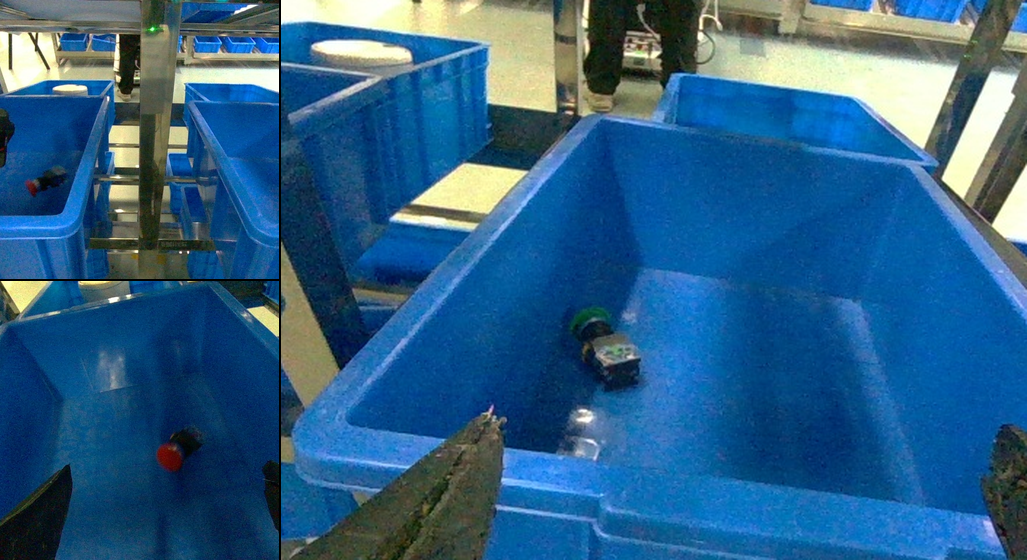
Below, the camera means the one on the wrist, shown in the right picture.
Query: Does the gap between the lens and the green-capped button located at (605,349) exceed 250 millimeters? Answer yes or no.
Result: yes
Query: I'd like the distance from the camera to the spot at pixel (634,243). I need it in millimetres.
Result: 682 millimeters
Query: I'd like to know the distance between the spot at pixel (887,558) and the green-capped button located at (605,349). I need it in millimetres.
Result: 340 millimeters
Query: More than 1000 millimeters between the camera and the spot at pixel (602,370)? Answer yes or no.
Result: no
